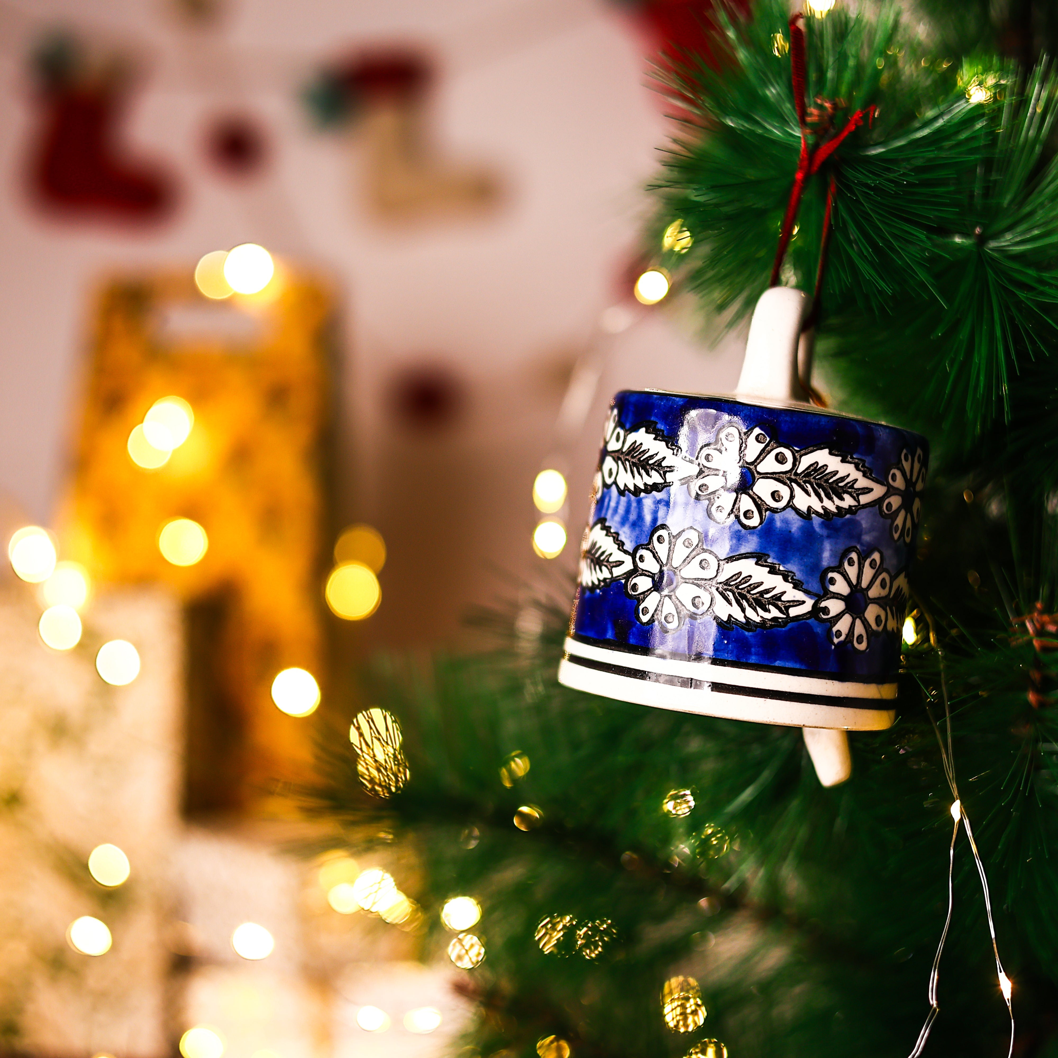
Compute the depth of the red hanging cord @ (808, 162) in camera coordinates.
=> approximately 28.7 cm
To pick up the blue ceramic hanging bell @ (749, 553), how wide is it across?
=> approximately 6.6 cm
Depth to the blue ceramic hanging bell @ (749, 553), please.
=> approximately 28.4 cm
